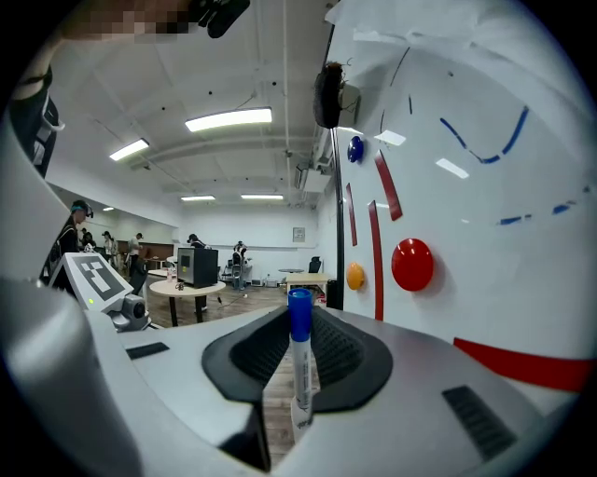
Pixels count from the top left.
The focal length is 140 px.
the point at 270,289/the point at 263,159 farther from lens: point at 270,289
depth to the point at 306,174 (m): 2.88
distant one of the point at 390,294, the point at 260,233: point at 260,233
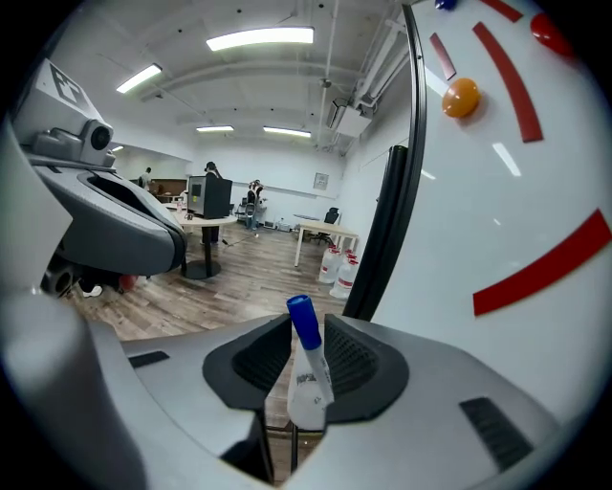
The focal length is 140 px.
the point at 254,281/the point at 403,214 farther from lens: point at 254,281
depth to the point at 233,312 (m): 1.25
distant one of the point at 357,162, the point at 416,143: point at 357,162
